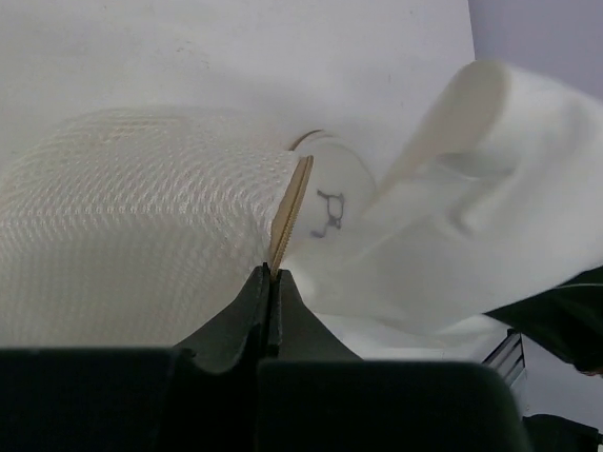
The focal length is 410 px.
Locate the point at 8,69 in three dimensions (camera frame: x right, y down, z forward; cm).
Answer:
(-14.7, -7.9, 20.1)

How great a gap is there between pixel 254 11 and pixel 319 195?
157 millimetres

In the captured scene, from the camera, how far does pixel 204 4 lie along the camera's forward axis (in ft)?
0.953

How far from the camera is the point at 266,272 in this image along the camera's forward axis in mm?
137

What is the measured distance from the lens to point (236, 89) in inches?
12.10

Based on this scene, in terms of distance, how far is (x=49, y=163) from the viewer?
210 mm

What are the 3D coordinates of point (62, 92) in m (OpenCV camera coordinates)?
(-0.130, -0.073, 0.219)

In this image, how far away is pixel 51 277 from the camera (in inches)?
8.03

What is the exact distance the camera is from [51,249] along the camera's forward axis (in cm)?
20.4

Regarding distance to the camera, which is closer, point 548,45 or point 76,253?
point 76,253

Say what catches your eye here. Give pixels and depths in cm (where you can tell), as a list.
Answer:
- bag (135,235)
- lid (329,212): 36.4 cm

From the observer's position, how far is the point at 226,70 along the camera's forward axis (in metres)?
0.302

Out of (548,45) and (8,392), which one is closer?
(8,392)

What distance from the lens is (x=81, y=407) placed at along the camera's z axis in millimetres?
30

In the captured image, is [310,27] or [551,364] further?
[551,364]

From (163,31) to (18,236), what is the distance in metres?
0.157

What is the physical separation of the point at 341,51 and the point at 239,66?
14.0cm

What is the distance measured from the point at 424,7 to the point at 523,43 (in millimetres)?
230
